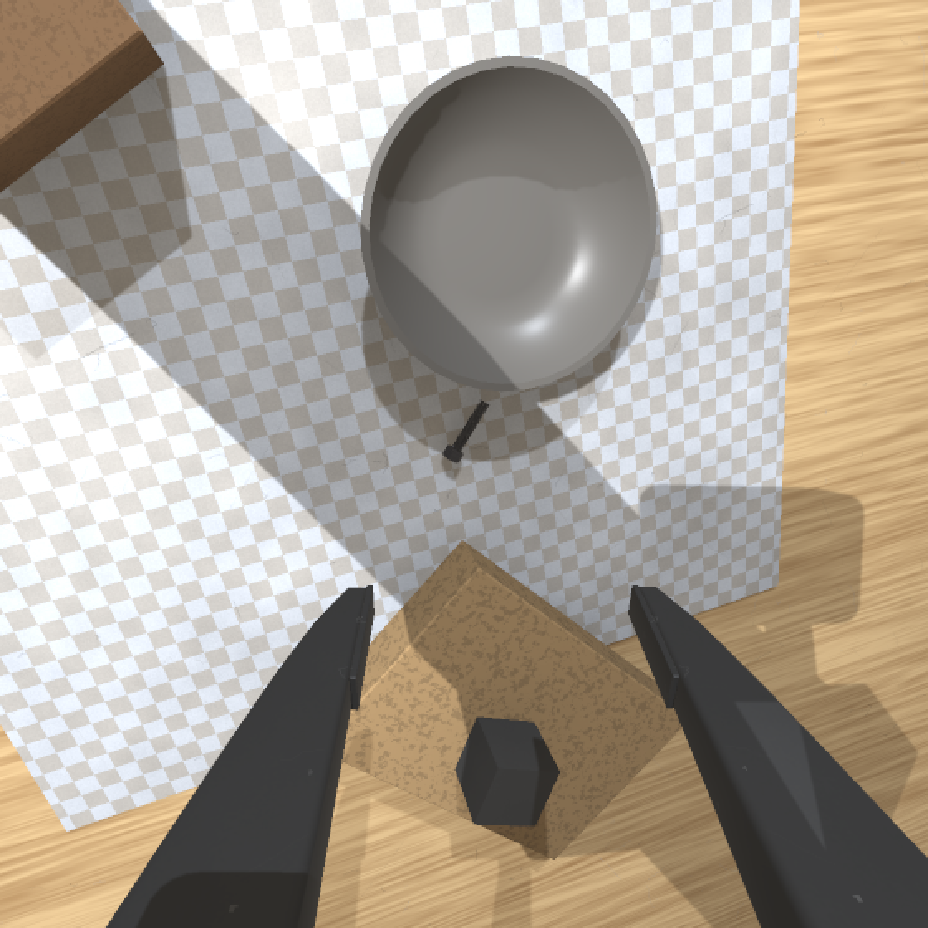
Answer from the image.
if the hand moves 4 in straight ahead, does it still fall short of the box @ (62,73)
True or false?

False

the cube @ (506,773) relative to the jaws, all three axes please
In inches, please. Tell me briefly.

0.4 in to the right, 5.2 in down and 2.0 in forward in the hand's frame.

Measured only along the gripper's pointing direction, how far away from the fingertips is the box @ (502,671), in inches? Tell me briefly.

3.4 in along the approach axis.

